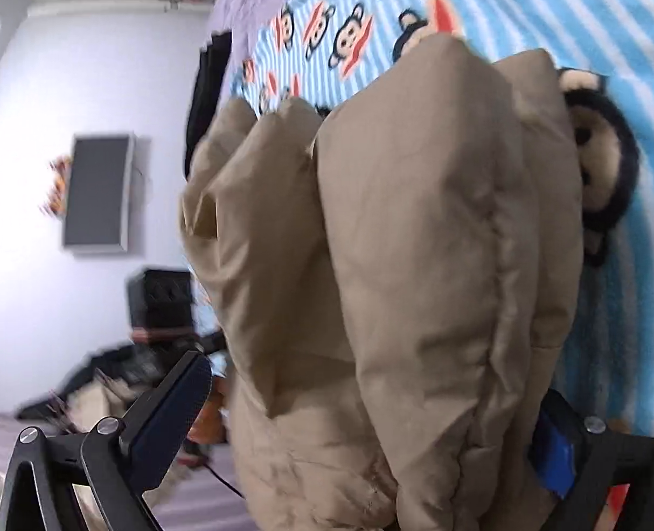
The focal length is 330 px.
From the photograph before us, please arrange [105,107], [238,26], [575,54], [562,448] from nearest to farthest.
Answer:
1. [562,448]
2. [575,54]
3. [238,26]
4. [105,107]

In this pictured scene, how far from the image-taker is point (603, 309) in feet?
0.304

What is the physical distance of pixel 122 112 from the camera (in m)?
1.620

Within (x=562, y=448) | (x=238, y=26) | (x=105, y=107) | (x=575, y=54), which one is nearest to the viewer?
(x=562, y=448)

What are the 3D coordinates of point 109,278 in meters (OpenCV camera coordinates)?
(-1.265, 0.077, 1.629)

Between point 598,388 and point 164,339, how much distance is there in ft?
0.963

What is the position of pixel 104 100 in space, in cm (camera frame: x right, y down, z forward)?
(-140.9, -100.6, 154.1)

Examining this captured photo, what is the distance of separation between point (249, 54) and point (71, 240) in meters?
1.607

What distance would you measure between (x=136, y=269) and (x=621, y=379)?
2.044 m

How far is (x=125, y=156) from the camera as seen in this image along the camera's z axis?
163.3 cm

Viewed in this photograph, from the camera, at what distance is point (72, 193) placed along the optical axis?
1.470m

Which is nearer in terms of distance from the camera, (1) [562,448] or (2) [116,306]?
(1) [562,448]

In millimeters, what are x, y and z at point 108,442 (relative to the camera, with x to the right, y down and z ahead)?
(-58, 46, 64)

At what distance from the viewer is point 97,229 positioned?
1554 millimetres

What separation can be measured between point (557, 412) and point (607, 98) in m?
0.108

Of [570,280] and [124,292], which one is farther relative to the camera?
[124,292]

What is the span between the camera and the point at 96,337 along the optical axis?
5.153 ft

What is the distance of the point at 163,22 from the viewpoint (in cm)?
163.6

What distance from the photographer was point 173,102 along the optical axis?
1.784 m

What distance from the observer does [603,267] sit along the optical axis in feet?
0.302

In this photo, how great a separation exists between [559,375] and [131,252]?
2.025m

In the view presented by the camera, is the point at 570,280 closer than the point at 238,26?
Yes

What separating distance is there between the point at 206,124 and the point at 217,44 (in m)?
0.228
